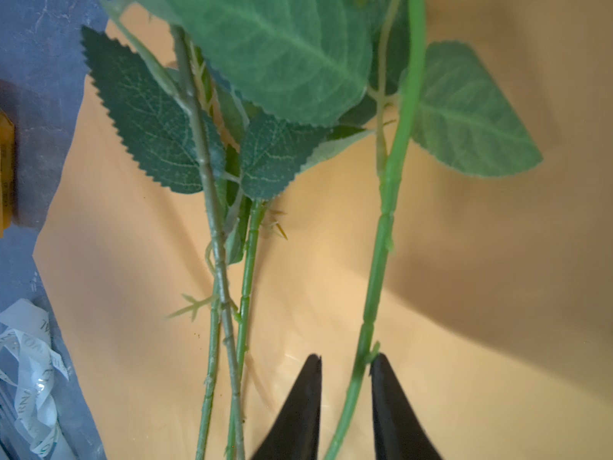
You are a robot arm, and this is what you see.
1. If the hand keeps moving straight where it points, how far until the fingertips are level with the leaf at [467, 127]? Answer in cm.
2.8 cm
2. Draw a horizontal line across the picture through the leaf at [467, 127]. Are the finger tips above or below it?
below
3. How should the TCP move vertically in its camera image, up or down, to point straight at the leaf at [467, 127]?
up
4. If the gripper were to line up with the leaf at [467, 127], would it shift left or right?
right
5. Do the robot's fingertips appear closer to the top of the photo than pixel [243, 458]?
yes
